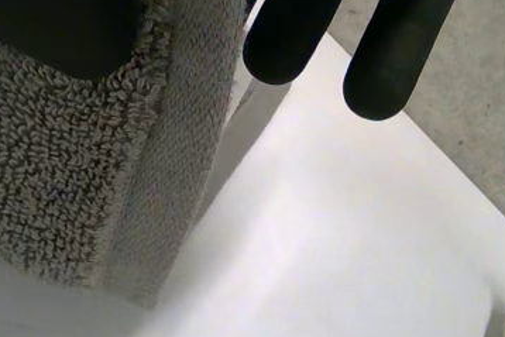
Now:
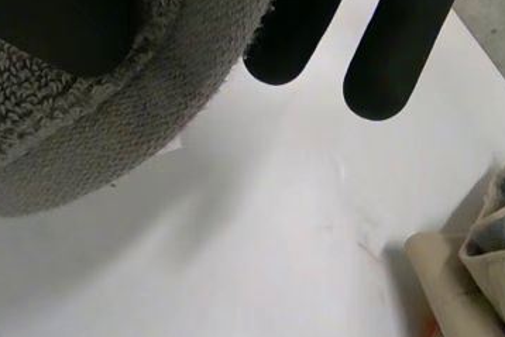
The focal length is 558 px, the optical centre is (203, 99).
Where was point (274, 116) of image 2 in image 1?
[267, 318]
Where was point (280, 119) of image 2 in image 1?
[273, 319]
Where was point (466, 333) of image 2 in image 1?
out of view
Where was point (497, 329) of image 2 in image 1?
out of view
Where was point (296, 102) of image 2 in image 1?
[288, 291]
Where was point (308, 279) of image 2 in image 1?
out of view
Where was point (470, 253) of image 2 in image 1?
out of view
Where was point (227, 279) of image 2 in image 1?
out of view
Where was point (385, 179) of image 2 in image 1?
out of view
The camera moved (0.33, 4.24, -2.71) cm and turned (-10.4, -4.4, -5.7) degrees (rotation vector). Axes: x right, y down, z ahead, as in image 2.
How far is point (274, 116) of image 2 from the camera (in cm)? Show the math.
Match in image 1: (267, 318)
Lens distortion: small
With the camera's turn undone = (267, 318) rotated by (10.4, 4.4, 5.7) degrees = (290, 216)
Disparity in y = 216 - 116 = 100 px
Pixels from centre = 216 - 99 = 117 px
Depth = (focal length · move down - pixels from centre · move ahead) / disparity = (558 · 4.24 - 117 · (-2.71)) / 100 = (2365.92 - (-317.07)) / 100 = 2682.99 / 100 = 26.8 cm
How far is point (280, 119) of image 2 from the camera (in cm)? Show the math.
Match in image 1: (273, 319)
Lens distortion: small
With the camera's turn undone = (273, 319) rotated by (10.4, 4.4, 5.7) degrees = (296, 218)
Disparity in y = 218 - 119 = 99 px
Pixels from centre = 218 - 99 = 119 px
Depth = (focal length · move down - pixels from centre · move ahead) / disparity = (558 · 4.24 - 119 · (-2.71)) / 99 = (2365.92 - (-322.49)) / 99 = 2688.41 / 99 = 27.2 cm
